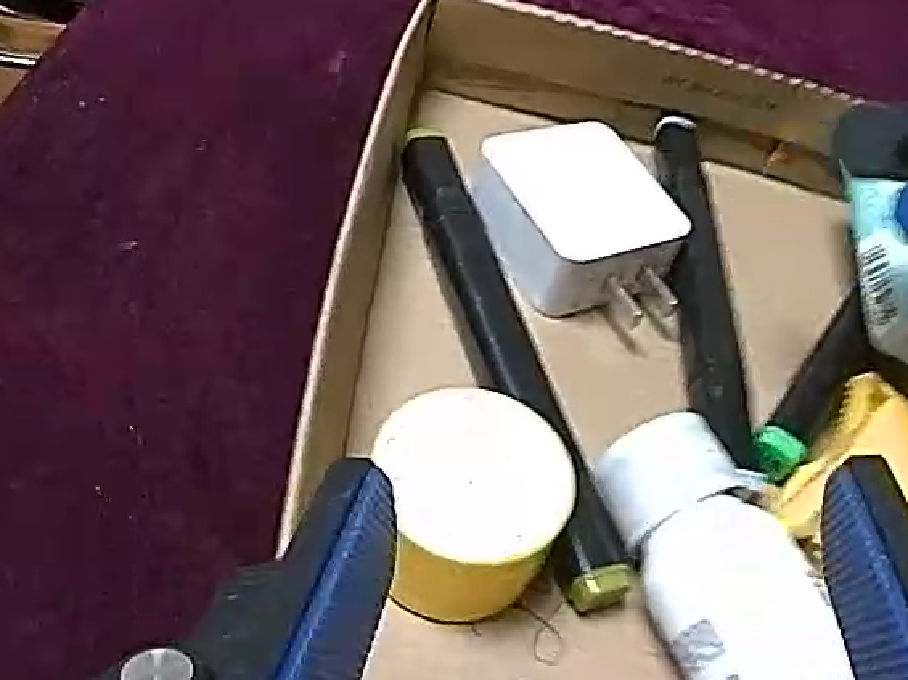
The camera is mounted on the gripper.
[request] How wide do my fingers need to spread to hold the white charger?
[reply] 47mm
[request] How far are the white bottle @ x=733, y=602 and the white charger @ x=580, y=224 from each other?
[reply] 106mm
